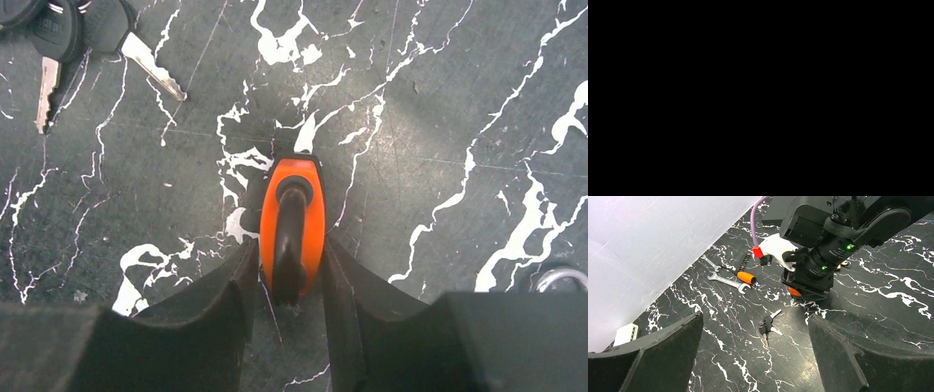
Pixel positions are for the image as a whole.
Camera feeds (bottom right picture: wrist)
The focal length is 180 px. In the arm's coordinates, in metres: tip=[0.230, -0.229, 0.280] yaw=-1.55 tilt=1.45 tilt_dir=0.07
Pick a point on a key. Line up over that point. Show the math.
Key: pixel (767, 327)
Going straight down, the gripper lands at: (802, 369)
Gap right in the image ~ -0.070 m
Gap up in the image ~ 0.099 m
Image right, in the arm's axes = (cos(yaw), sin(yaw)) = (cos(-1.55), sin(-1.55)) = (0.021, -1.000)
Image up, in the arm's axes = (-sin(yaw), cos(yaw)) = (1.000, 0.021)
Move = gap right * image right + gap up * image up = -0.070 * (0.021, -1.000) + 0.099 * (1.000, 0.021) = (0.098, 0.072) m
New position = tip + move = (0.230, -0.229) + (0.098, 0.072) = (0.328, -0.157) m
Length of the move = sqrt(0.098**2 + 0.072**2) = 0.122 m
Lined up before moving (within 0.02 m)? 0.122 >= 0.02, so no
